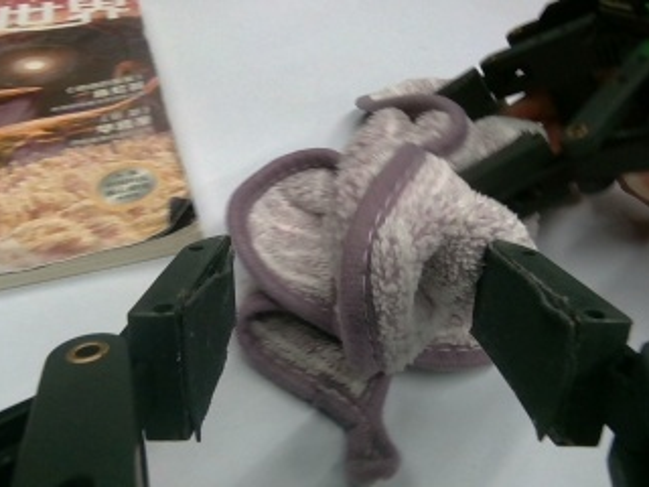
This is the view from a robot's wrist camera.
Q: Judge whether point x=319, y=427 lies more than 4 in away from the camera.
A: Yes.
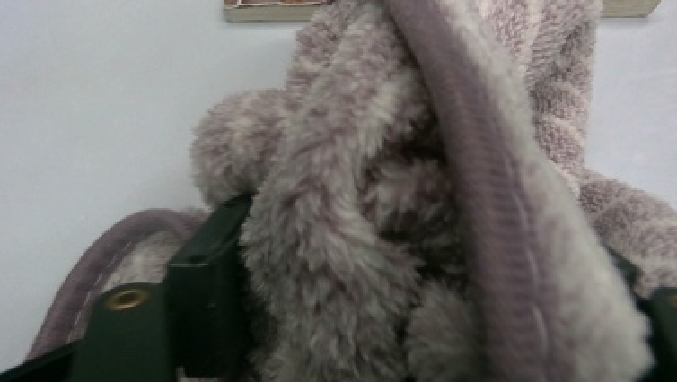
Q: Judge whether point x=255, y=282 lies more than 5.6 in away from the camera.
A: No.
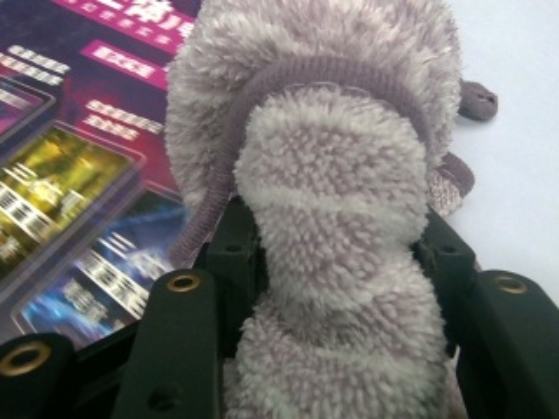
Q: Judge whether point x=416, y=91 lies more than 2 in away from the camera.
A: Yes.
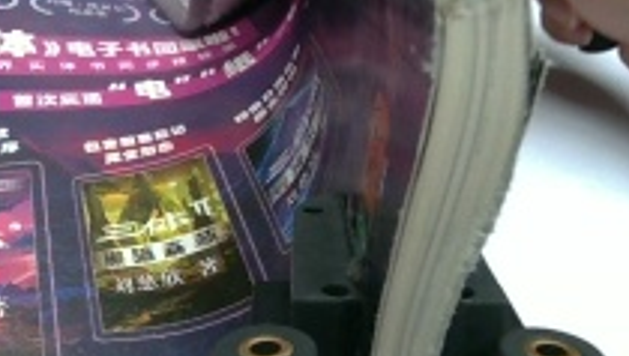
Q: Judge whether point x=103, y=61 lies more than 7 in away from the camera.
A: Yes.
